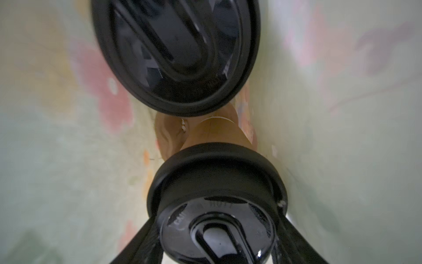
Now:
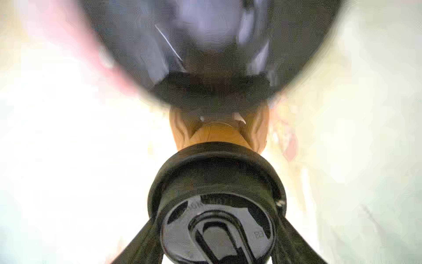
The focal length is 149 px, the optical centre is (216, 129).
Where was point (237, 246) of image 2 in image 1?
moved
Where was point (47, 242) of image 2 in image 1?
out of view
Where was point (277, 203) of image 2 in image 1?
on the gripper
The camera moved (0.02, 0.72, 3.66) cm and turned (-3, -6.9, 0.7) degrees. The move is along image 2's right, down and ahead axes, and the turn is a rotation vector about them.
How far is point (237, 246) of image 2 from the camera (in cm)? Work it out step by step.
In image 1: it moved, so can't triangulate
Depth ≈ 6.4 cm
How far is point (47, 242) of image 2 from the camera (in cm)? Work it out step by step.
In image 1: out of view, so can't triangulate
Depth ≈ 33.1 cm
